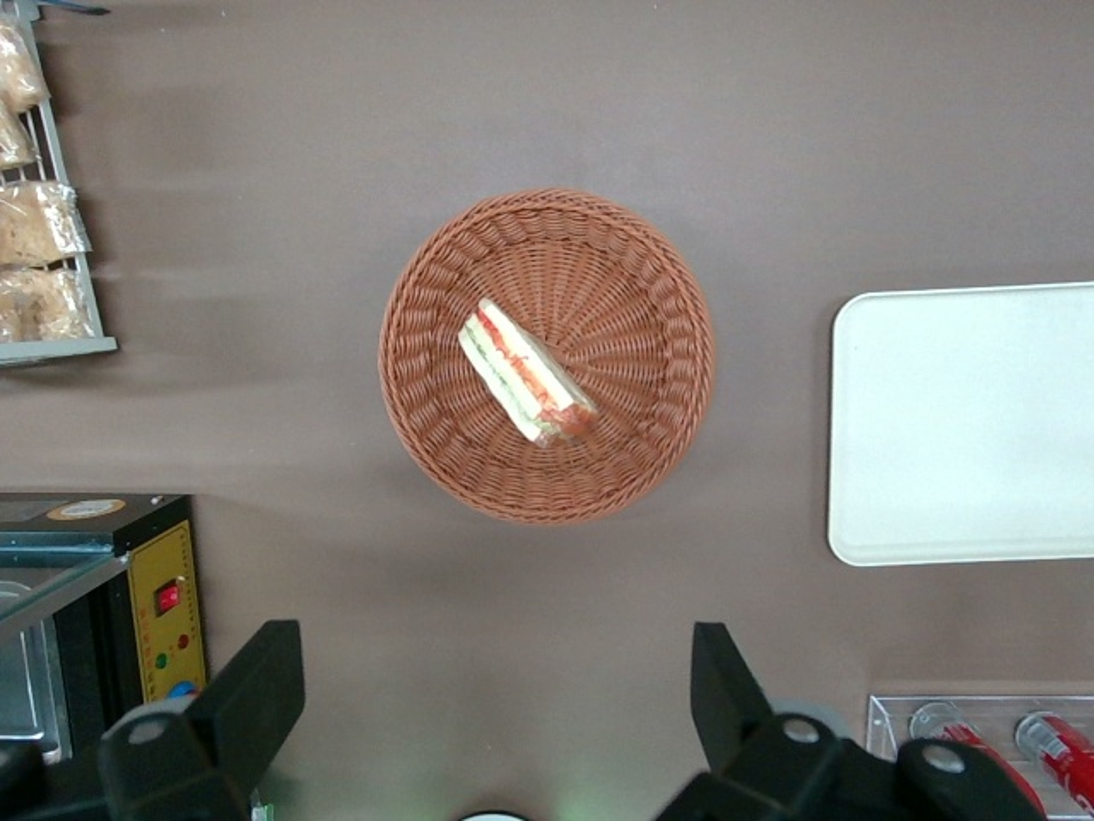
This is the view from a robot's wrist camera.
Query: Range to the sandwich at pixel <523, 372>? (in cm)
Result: Approximately 54 cm.
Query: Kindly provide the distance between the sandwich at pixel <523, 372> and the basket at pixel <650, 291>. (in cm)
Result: About 15 cm.
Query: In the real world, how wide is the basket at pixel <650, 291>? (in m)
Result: About 0.29 m across.
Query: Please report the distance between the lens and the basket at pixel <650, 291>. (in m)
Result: 0.60 m from the camera.
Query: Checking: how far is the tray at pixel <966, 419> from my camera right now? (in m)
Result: Estimated at 0.63 m.
